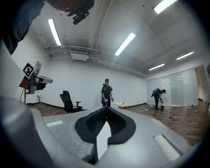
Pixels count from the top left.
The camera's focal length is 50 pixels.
Input: Based on this photo, what's the distance between the standing person located at [106, 92] and point [118, 75]?
Output: 166cm.
Input: Which is further into the scene, point [138, 80] or the standing person located at [106, 92]?
Output: Point [138, 80].
Input: Point [137, 70] vs point [87, 59], which is nearer the lens?
Output: Point [87, 59].
Input: depth from camera for point [118, 75]
Output: 307cm.
